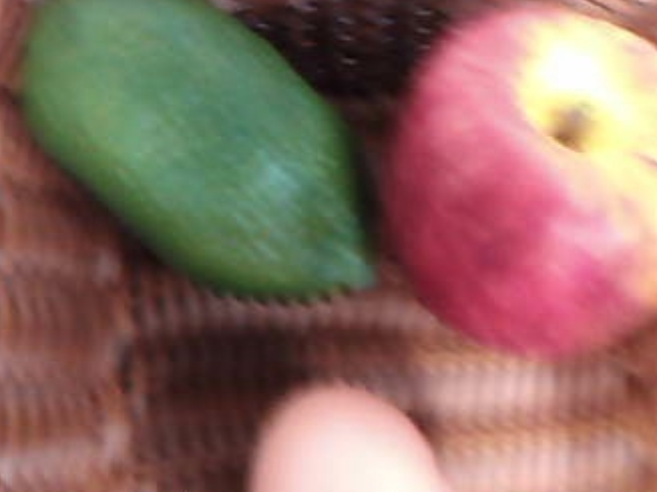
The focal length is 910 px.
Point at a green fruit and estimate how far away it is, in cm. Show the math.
Location: (159, 99)
Edge pixels: (129, 225), (282, 60)
Apparent size = √((282 - 129)² + (225 - 60)²) = 225 px
Physical size ≈ 4.7 cm
Depth = focal length · physical size / apparent size = 910 · 4.7 / 225 = 19.0 cm
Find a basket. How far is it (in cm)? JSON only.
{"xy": [61, 388], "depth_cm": 20.4}
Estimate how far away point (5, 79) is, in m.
0.196
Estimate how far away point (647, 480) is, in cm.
23.8
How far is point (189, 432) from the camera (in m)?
0.224
